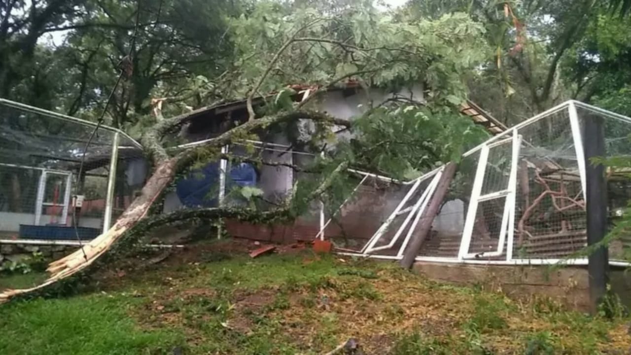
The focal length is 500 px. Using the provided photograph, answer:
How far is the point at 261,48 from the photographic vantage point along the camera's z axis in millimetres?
8477

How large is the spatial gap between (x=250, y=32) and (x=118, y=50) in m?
5.45

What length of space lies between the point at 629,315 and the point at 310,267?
3.53 meters

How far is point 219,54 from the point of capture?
11.9 meters

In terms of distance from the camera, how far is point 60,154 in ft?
19.3

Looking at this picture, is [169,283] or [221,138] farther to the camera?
[221,138]

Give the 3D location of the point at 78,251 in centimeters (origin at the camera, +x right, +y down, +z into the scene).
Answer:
(-238, 74, 499)

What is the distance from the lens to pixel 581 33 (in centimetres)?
1202

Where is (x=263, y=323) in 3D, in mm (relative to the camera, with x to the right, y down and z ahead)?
(-383, 1072, 3664)

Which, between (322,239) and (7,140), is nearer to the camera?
(7,140)

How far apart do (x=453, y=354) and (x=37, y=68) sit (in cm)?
1146

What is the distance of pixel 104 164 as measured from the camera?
21.0ft

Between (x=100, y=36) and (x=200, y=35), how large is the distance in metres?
2.64

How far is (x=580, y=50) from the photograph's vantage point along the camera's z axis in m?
11.9

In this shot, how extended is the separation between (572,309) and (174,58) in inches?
452

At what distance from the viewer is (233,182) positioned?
830 cm

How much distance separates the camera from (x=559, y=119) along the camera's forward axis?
459 centimetres

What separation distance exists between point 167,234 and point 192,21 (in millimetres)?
5799

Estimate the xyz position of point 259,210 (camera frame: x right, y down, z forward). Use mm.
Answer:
(-776, 458, 6891)

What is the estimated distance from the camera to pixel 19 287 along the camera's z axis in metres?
4.76

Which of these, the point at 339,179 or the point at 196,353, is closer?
the point at 196,353

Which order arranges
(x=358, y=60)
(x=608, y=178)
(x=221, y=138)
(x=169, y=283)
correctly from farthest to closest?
(x=358, y=60) > (x=221, y=138) > (x=169, y=283) > (x=608, y=178)

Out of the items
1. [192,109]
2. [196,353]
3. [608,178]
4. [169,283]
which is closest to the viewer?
[196,353]
